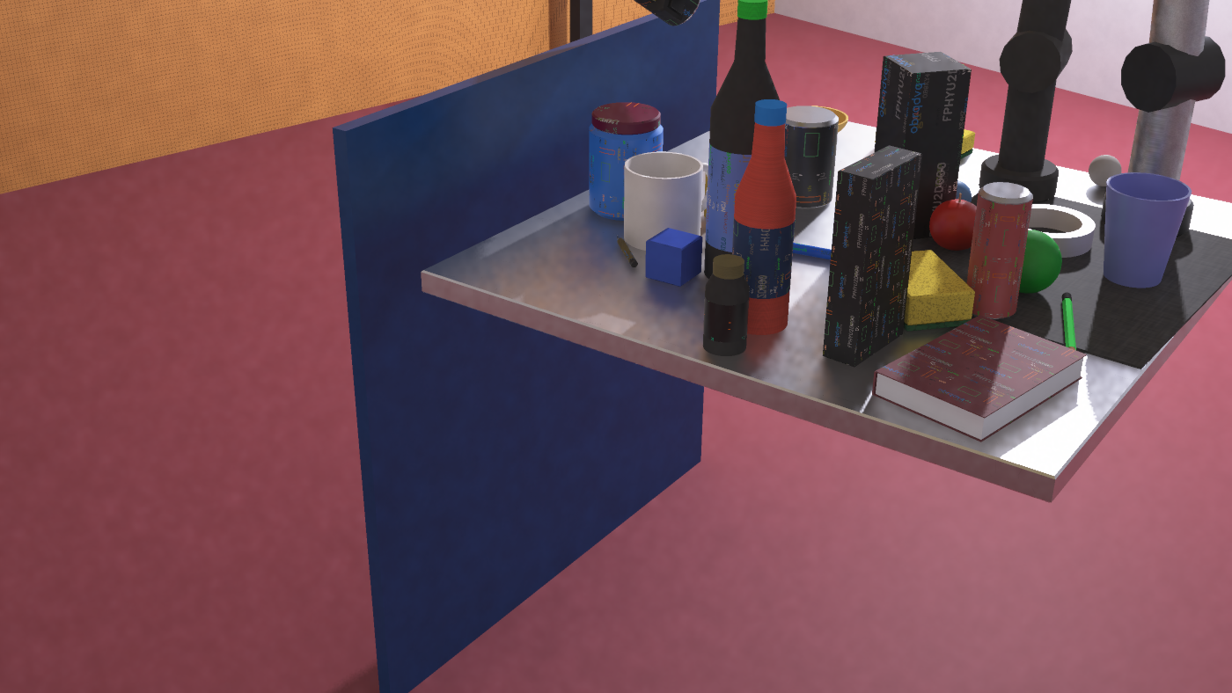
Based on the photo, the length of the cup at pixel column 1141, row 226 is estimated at thirteen centimetres.
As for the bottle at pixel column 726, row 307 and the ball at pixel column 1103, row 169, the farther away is the ball.
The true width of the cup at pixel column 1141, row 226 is seven centimetres.
